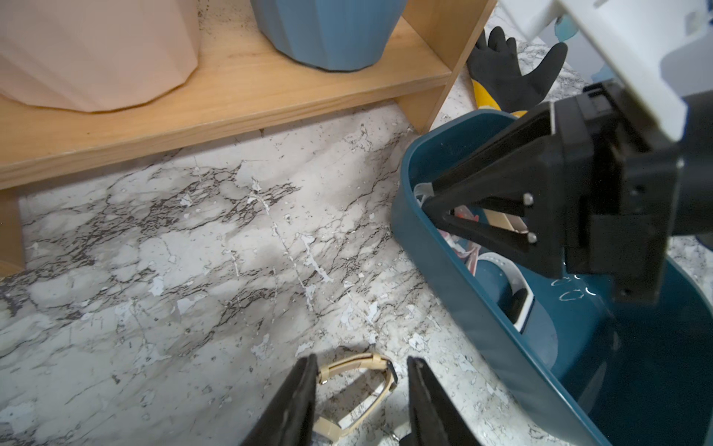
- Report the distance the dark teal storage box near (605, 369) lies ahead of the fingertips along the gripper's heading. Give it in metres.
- 0.077 m.
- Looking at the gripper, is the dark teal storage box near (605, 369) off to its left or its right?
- Right.
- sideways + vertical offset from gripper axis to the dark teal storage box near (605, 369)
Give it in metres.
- Right: 0.212 m, down: 0.111 m.
